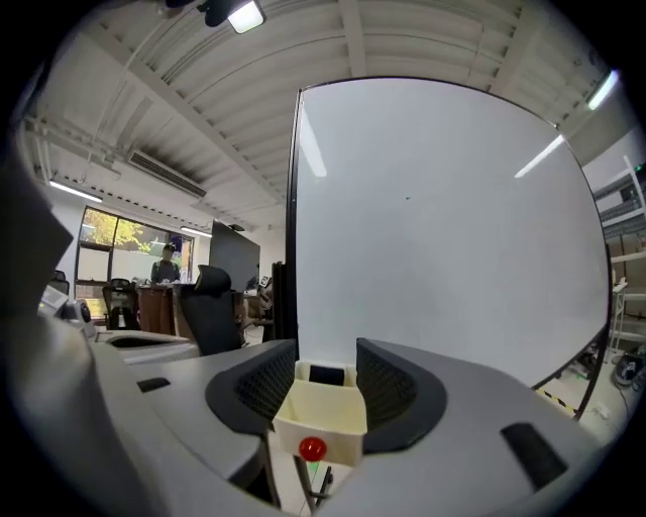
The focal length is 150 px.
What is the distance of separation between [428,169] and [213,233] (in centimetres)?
143.3

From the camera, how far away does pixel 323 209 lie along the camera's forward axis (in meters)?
0.251

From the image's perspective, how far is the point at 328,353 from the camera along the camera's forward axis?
225 millimetres

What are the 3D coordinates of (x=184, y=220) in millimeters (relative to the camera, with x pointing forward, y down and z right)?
(2556, -812, -3022)

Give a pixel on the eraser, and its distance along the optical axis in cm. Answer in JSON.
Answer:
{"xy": [326, 375], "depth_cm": 20.1}

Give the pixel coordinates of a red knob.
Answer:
(311,448)

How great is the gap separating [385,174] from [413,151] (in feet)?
0.264

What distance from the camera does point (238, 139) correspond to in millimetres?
1272

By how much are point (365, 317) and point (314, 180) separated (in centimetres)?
25.0

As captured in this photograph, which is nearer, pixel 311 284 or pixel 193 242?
pixel 311 284

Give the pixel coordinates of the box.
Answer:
(321,412)

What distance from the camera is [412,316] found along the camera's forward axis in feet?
0.669

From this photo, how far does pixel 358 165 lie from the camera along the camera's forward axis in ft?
0.806

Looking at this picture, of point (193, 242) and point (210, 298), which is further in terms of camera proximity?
point (193, 242)

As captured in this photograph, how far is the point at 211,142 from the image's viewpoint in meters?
1.138

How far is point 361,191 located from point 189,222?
394.1cm

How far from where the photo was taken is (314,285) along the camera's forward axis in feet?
0.793

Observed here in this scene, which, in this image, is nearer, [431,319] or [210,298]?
[431,319]

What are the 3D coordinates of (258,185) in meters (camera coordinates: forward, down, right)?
(1.972, -1.049, -0.940)

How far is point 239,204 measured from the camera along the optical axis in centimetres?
245.2
